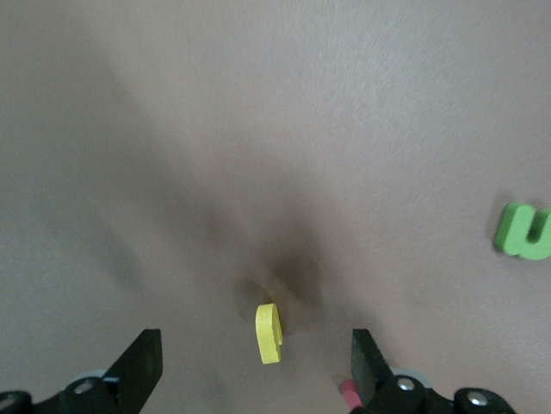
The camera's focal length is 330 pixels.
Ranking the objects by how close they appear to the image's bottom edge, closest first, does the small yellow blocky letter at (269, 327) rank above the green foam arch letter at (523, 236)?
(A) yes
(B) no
(A)
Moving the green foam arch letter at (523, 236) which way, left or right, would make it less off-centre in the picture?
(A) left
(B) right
(A)
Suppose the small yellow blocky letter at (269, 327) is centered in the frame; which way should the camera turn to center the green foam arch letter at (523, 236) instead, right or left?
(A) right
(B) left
(A)
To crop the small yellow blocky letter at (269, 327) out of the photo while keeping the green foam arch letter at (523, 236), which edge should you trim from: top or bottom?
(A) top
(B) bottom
(B)
